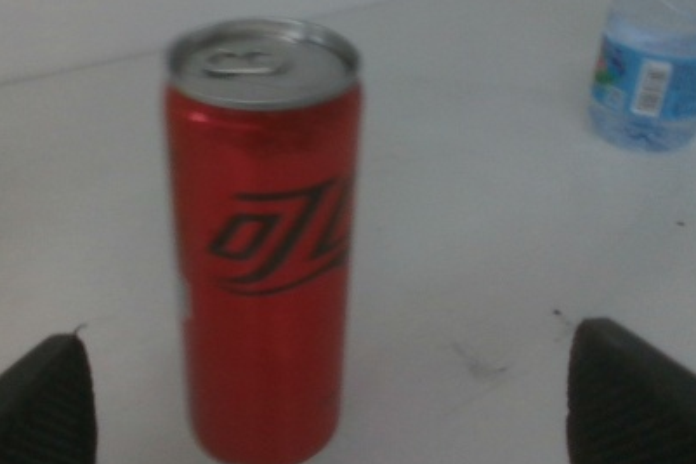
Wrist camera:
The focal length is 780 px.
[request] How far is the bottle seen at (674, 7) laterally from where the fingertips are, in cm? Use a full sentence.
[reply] Compared with the fingertips, the bottle seen at (674, 7) sits off to the side by 18.8 cm to the right.
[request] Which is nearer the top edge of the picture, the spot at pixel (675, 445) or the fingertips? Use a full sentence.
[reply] The fingertips are closer to the top edge than the spot at pixel (675, 445).
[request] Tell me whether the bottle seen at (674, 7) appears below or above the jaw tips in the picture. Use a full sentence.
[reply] In the picture, the bottle seen at (674, 7) is above the jaw tips.
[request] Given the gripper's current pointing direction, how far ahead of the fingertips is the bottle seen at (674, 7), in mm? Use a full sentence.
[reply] For the fingertips to be even with the bottle seen at (674, 7), the arm must advance 308 mm.
